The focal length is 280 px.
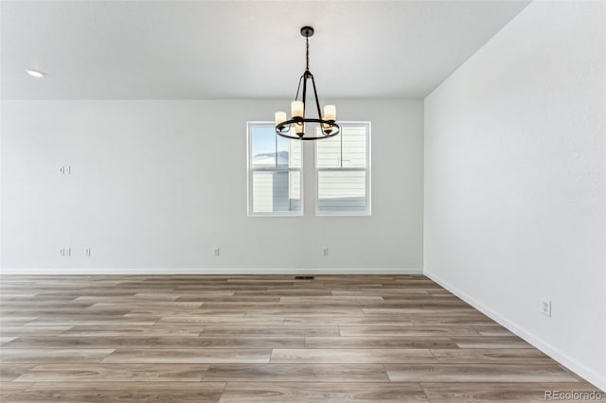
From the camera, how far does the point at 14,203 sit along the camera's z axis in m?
4.49

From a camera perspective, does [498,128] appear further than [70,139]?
No

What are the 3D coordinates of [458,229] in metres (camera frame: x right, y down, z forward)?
(1.88, 0.34, 3.43)

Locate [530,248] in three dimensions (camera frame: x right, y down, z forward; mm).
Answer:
(1812, 373, 2266)

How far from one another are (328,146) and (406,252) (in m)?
2.10

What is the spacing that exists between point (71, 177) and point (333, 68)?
171 inches

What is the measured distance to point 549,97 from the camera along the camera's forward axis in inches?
82.4

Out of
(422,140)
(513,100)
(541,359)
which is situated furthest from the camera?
(422,140)

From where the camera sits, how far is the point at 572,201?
74.8 inches

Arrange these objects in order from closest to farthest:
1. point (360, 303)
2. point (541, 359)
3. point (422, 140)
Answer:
point (541, 359), point (360, 303), point (422, 140)

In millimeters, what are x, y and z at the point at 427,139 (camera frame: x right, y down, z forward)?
(1896, -945, 4336)

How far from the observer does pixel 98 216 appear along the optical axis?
451 cm

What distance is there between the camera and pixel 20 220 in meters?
4.49

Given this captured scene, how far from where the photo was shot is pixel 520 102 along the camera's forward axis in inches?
94.0

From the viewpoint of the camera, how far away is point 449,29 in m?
2.62

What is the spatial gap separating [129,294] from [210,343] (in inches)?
74.7

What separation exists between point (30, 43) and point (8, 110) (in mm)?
2521

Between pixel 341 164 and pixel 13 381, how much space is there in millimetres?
4099

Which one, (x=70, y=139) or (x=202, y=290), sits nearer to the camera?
(x=202, y=290)

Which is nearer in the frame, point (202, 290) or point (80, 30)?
point (80, 30)

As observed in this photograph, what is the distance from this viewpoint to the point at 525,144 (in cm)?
233

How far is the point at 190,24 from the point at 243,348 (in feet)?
9.19

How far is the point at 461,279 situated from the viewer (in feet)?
11.0
